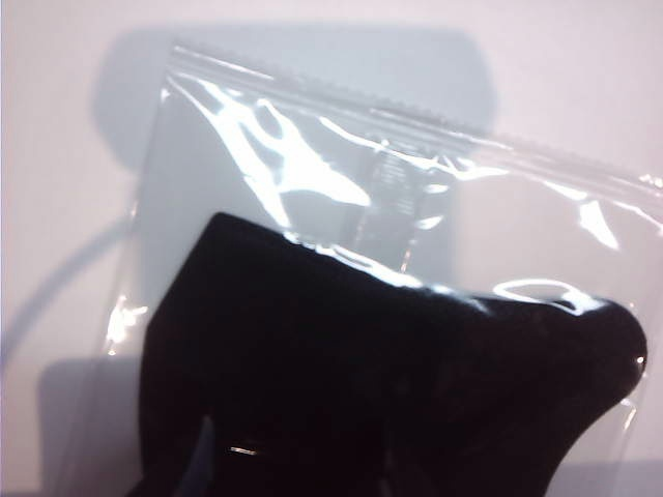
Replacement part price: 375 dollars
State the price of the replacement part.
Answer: 375 dollars
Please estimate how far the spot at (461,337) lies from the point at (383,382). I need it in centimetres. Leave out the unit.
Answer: 1.9
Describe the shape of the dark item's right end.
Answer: Rounded and tapering
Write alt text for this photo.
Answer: A black item sealed in a shiny clear plastic bag on a pale surface.
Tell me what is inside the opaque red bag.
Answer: The bag is clear, not red; it holds a black item.
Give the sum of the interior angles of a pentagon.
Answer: The interior angles of a pentagon add up to 540 degrees.
